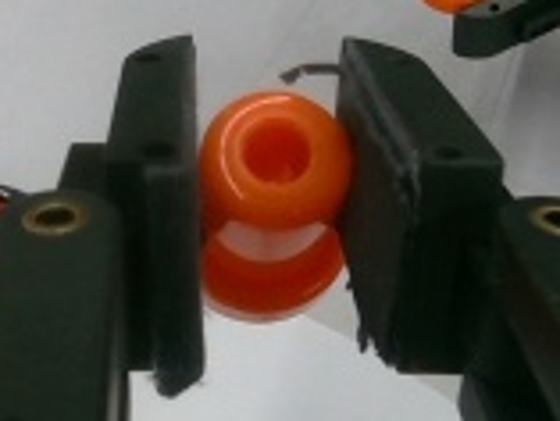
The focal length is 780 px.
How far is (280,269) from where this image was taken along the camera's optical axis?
0.11m

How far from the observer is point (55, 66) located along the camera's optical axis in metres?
0.29

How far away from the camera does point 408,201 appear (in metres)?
0.08

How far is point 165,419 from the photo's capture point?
0.21 metres

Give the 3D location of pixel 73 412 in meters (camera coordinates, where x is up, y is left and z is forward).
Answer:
(-0.014, 0.015, 0.054)

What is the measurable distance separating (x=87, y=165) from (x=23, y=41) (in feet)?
0.73

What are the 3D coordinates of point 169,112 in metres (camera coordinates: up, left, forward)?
(0.011, 0.013, 0.087)

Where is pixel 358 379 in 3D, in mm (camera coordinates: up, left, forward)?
(-51, -23, 238)

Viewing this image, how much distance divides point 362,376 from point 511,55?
19.3 centimetres

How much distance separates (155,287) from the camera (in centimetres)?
8.3

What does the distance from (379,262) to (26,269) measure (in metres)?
0.04

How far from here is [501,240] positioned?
0.08 m

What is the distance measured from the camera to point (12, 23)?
29.4 centimetres

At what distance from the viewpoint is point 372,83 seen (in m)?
0.10

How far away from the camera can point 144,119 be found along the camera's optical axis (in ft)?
0.28

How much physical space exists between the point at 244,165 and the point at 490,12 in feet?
0.56
